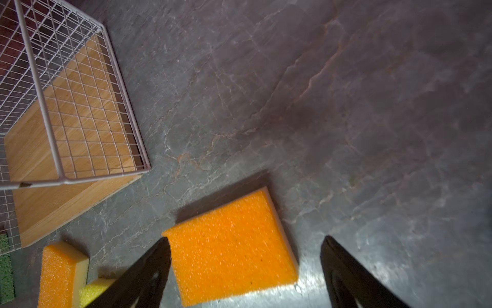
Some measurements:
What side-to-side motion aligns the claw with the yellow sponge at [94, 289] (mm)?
180 millimetres to the left
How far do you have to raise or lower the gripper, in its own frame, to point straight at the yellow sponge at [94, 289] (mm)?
151 millimetres down
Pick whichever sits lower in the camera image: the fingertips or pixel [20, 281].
Pixel [20, 281]
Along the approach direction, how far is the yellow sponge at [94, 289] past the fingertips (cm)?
Approximately 5.7 centimetres
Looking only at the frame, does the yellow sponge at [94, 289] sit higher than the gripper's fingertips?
No
